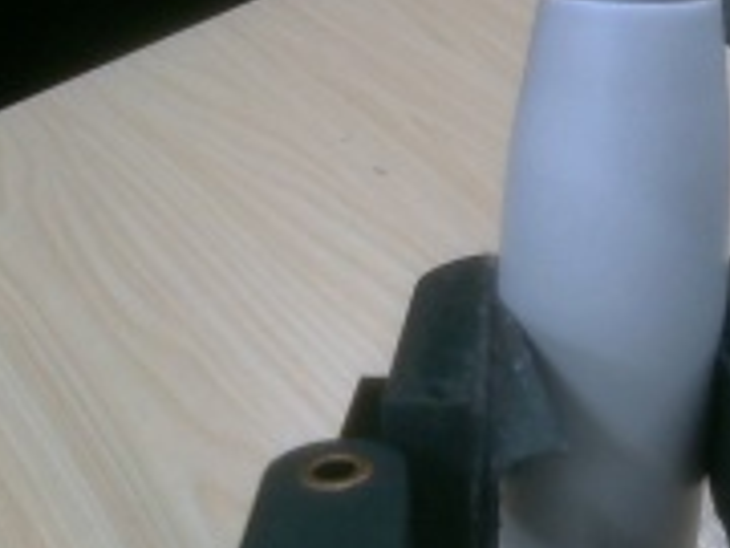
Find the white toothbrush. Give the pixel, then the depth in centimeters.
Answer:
[614,249], 8.2 centimeters

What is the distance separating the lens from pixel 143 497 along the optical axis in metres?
0.340

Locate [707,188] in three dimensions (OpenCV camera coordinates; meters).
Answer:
(0.033, -0.008, 0.082)

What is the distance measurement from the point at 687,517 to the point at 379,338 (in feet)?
0.919

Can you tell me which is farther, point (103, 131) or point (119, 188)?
point (103, 131)

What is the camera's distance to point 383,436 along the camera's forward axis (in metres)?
0.075

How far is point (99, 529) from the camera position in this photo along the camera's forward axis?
33.4 centimetres

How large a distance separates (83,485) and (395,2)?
33.5 centimetres

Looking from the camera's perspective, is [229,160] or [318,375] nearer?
[318,375]

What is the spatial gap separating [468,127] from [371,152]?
0.052 metres

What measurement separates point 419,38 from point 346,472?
1.530 ft

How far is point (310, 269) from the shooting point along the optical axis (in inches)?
15.97

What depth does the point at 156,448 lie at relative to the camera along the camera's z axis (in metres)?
0.355

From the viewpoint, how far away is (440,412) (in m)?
0.073

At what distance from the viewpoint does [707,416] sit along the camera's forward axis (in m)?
0.090

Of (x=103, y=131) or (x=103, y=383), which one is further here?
(x=103, y=131)

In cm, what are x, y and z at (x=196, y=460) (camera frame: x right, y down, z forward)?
(-6.1, 7.0, 34.7)

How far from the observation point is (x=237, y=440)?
0.351 m
